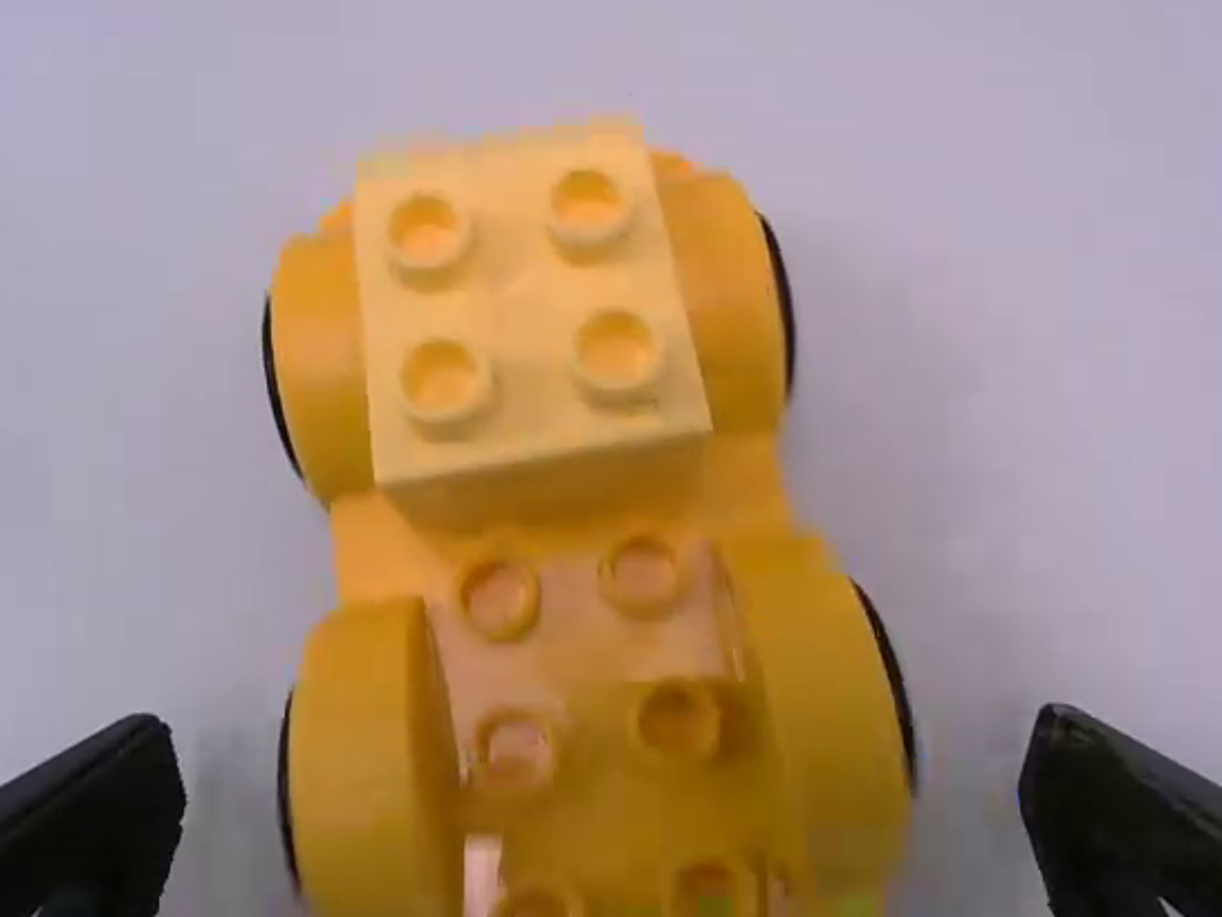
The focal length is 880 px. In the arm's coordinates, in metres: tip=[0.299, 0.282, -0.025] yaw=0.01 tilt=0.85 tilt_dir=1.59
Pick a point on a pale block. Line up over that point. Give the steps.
Pale block: pixel (532, 294)
Going straight down, the gripper lands at: (598, 763)
Offset right in the picture ≈ -0.007 m
Offset up in the picture ≈ 0.043 m
Picture right, in the arm's axes = (cos(yaw), sin(yaw)) = (cos(0.01), sin(0.01)) = (1.000, 0.010)
Picture up, in the arm's axes = (-sin(yaw), cos(yaw)) = (-0.010, 1.000)
Move = offset right * picture right + offset up * picture up = -0.007 * (1.000, 0.010) + 0.043 * (-0.010, 1.000) = (-0.007, 0.043) m
Target = tip + move = (0.299, 0.282) + (-0.007, 0.043) = (0.292, 0.325) m
Length of the move = sqrt((-0.007)^2 + 0.043^2) = 0.044 m
Lined up before moving (within 0.02 m)? 0.044 >= 0.02, so no
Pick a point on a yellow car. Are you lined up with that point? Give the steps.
Yellow car: pixel (568, 492)
Going straight down, the gripper lands at: (598, 763)
Offset right in the picture ≈ -0.003 m
Offset up in the picture ≈ 0.026 m
Picture right, in the arm's axes = (cos(yaw), sin(yaw)) = (cos(0.01), sin(0.01)) = (1.000, 0.010)
Picture up, in the arm's axes = (-sin(yaw), cos(yaw)) = (-0.010, 1.000)
Move = offset right * picture right + offset up * picture up = -0.003 * (1.000, 0.010) + 0.026 * (-0.010, 1.000) = (-0.003, 0.026) m
Target = tip + move = (0.299, 0.282) + (-0.003, 0.026) = (0.296, 0.308) m
Length of the move = sqrt((-0.003)^2 + 0.026^2) = 0.026 m
Lined up (within 0.02 m)? 0.026 >= 0.02, so no
